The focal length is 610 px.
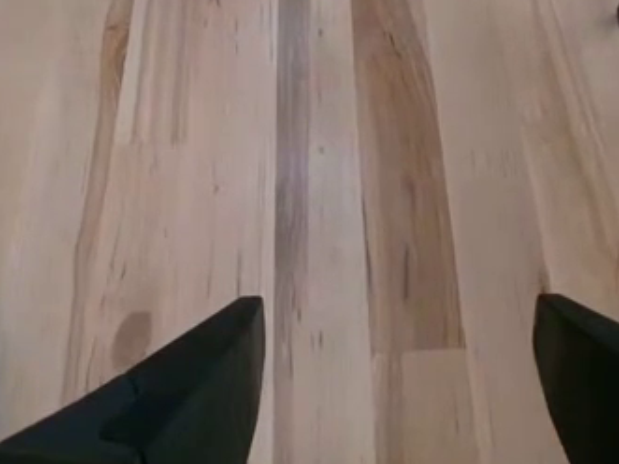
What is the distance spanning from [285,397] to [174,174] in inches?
5.10

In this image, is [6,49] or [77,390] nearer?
[77,390]

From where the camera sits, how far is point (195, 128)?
1.097 ft

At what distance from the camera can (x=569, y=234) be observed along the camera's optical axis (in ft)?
0.968

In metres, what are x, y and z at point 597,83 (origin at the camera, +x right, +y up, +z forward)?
(0.163, 0.084, 0.330)

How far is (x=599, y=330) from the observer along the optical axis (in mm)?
86

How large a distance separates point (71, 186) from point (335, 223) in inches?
5.49

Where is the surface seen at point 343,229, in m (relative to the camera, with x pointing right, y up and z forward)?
(0.017, 0.002, 0.304)

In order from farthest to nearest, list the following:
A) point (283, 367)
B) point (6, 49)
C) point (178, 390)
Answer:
point (6, 49) > point (283, 367) > point (178, 390)

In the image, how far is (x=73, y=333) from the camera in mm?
292

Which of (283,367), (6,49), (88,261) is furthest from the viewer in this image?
(6,49)

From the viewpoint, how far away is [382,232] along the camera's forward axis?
0.992 feet

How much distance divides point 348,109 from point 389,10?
0.077 metres

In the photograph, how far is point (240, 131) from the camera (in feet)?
1.088

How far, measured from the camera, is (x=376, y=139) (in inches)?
12.78

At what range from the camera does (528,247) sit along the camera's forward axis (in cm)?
29.4

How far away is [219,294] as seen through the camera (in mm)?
295

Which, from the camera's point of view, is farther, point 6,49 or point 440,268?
point 6,49

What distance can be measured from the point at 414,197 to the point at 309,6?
0.468 feet

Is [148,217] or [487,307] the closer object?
[487,307]

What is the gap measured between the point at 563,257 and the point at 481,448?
3.96 inches

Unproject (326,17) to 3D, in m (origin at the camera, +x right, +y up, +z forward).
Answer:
(0.011, 0.129, 0.361)

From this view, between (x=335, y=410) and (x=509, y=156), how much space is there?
15.9 cm
